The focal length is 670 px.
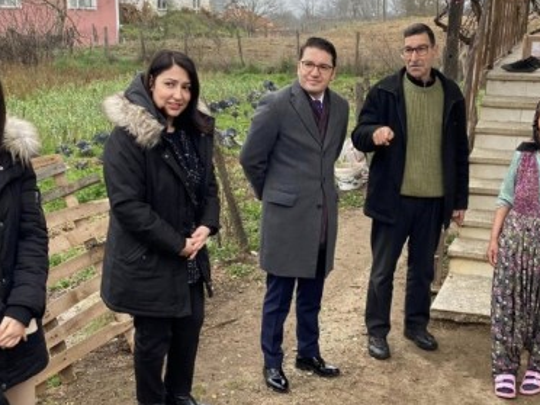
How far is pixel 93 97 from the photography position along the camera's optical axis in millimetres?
13743

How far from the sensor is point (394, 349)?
13.4ft

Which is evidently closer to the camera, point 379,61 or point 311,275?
point 311,275

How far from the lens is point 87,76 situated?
17.8 m

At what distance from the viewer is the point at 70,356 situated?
385 cm

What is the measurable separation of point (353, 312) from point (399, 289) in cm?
57

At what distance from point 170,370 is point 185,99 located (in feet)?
4.37

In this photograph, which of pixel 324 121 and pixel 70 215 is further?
pixel 70 215

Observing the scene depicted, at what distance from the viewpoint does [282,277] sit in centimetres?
349

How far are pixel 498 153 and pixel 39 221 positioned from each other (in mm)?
4289

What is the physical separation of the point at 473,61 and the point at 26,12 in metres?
24.0

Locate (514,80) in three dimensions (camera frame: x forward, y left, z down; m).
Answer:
(6.20, -2.30, -1.15)

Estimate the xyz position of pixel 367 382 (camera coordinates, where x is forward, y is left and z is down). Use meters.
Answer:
(3.71, -0.55, 1.00)

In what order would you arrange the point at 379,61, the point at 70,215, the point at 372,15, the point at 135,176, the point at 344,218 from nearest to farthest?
the point at 135,176 < the point at 70,215 < the point at 344,218 < the point at 379,61 < the point at 372,15

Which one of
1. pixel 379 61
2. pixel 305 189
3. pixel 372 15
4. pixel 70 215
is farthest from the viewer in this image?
pixel 372 15

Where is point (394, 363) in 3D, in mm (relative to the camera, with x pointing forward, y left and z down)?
(3914, -731, 948)

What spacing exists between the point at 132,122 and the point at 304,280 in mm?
1327

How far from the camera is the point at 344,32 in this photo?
102 ft

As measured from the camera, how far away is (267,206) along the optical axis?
3.45m

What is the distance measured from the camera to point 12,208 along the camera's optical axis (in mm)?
2378

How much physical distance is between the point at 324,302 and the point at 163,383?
1.85 m

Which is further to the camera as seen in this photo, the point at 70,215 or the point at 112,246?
the point at 70,215

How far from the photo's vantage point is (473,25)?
25.5 ft
